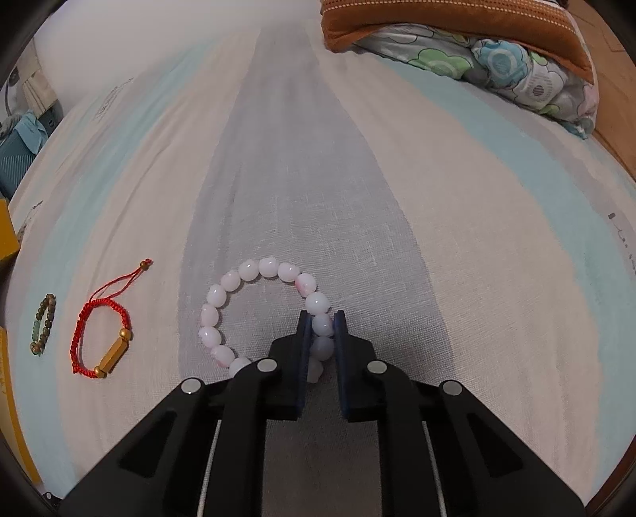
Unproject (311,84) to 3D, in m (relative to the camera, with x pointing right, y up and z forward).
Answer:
(-0.020, 0.272, 0.309)

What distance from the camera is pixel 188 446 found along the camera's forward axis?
0.04 meters

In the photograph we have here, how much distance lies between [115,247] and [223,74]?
17.22 inches

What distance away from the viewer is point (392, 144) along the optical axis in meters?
0.21

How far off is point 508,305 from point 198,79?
0.63 metres

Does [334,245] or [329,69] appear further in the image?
[329,69]

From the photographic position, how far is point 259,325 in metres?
0.12

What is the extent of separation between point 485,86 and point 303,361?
655mm

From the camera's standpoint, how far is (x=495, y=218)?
159 mm

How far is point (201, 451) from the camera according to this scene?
0.05m

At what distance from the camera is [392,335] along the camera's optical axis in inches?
4.66

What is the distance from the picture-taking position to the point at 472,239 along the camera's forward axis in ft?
0.49

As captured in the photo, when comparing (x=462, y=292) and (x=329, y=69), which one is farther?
(x=329, y=69)

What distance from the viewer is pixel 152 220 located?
0.538 feet

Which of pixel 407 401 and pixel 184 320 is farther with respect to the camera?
pixel 184 320

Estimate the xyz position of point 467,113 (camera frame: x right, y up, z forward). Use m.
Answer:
(0.214, 0.219, 0.273)

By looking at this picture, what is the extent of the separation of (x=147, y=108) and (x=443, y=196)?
0.55 m
